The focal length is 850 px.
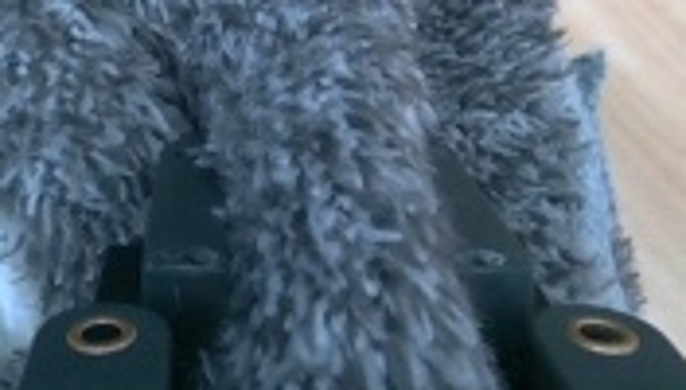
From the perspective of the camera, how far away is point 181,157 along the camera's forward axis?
0.10 metres

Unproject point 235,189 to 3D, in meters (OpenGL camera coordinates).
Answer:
(-0.011, 0.001, -0.086)

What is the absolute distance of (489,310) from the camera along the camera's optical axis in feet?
0.27

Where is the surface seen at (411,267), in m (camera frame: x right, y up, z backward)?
(0.006, -0.006, -0.077)

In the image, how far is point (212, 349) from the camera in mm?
78

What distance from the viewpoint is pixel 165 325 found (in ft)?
0.24

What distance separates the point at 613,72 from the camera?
234 millimetres

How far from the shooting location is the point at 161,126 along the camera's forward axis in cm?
10.1

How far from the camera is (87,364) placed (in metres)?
0.07

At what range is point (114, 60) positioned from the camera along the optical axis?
0.337 feet

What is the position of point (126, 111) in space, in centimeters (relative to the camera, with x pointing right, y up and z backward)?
(-2.7, 1.0, -10.1)

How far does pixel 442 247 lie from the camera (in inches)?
3.21

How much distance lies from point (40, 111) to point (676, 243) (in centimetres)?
17.0

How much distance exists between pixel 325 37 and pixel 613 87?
16.0 cm
